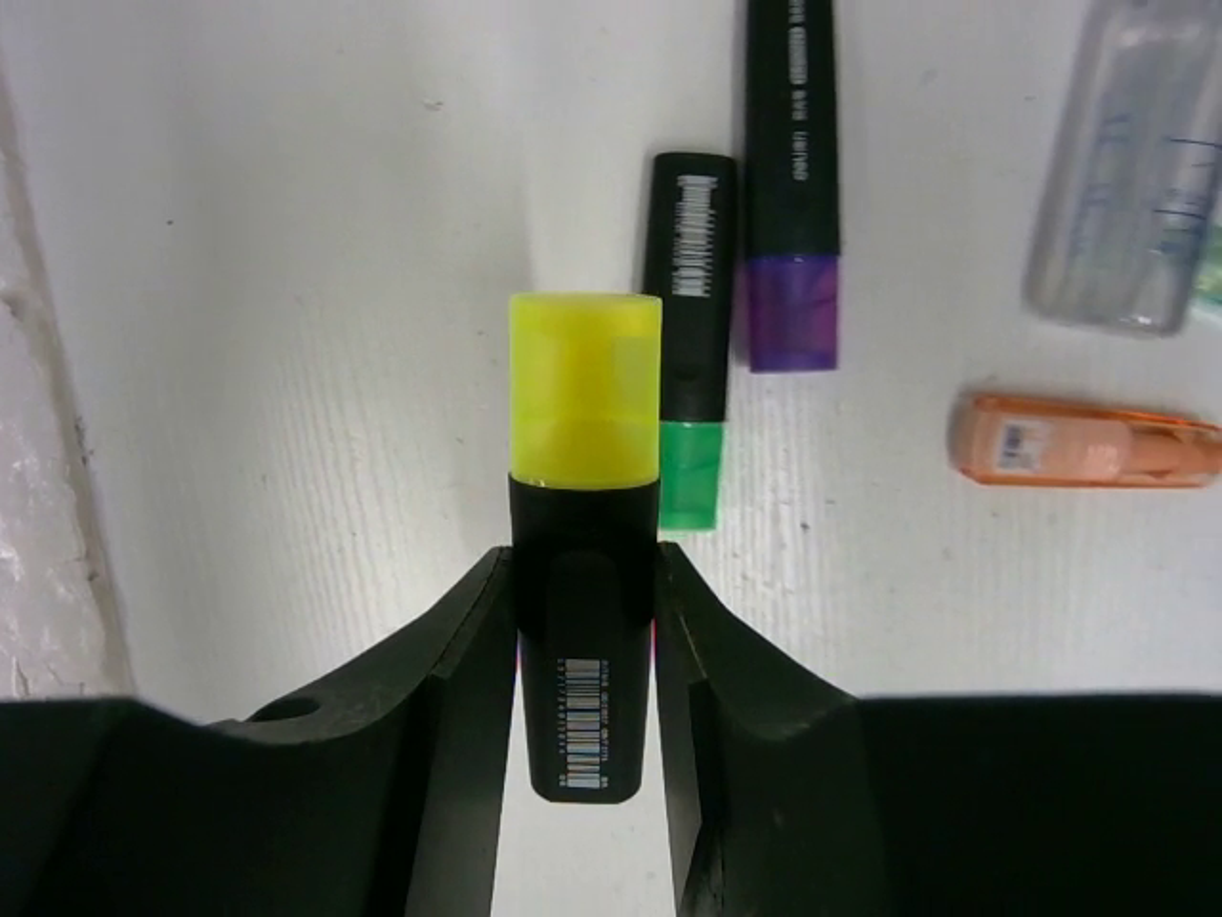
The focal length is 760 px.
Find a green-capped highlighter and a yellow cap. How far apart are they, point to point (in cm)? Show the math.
Green-capped highlighter: pixel (688, 344), depth: about 21.0 cm
Yellow cap: pixel (587, 440), depth: about 12.7 cm
Difference in the image plane: about 3.8 cm
Depth difference = 21.0 - 12.7 = 8.3 cm
Straight-line distance = sqrt(difference in the image plane^2 + depth difference^2) = sqrt(3.8^2 + 8.3^2) = 9.1 cm
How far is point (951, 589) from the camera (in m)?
0.245
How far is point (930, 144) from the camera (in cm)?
21.6
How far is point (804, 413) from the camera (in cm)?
23.0
